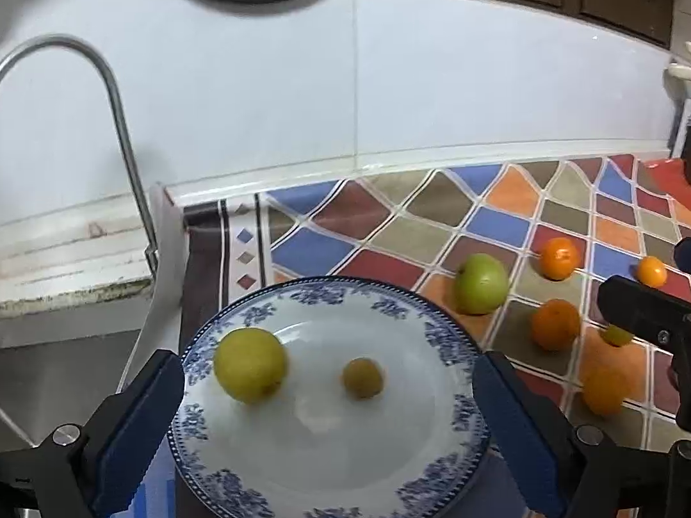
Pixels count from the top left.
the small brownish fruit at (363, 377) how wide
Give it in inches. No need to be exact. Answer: Roughly 1 inch.
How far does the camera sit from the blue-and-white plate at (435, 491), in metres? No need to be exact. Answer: It's 0.18 metres away.
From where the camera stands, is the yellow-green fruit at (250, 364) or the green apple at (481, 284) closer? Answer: Pretty sure it's the yellow-green fruit.
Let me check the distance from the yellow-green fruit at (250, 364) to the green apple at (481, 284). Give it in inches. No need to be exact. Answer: About 7 inches apart.
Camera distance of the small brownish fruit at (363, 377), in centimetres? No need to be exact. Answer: The depth is 24 centimetres.
